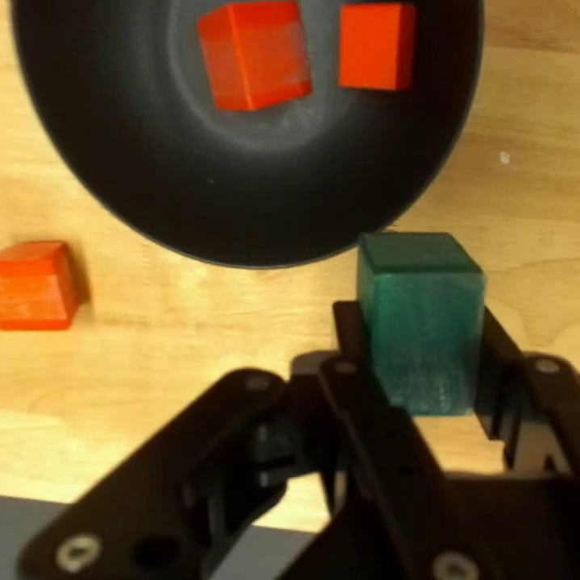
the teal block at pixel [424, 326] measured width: 3cm
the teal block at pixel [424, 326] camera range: 14cm
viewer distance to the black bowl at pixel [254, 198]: 28cm
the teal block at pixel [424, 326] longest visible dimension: 5cm
